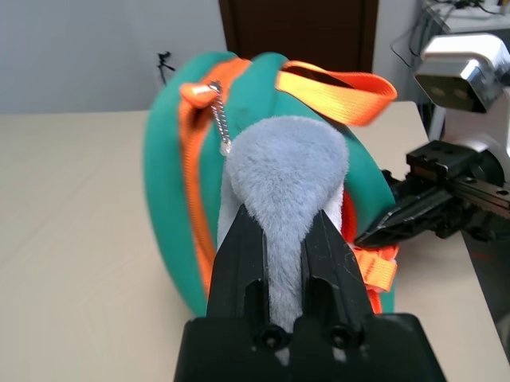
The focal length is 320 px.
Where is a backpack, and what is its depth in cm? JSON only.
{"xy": [269, 85], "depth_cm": 19.5}
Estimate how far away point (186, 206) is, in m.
0.189
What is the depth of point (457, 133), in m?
0.256
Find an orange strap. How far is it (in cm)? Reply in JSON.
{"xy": [356, 105], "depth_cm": 19.0}
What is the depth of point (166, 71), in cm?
243.4
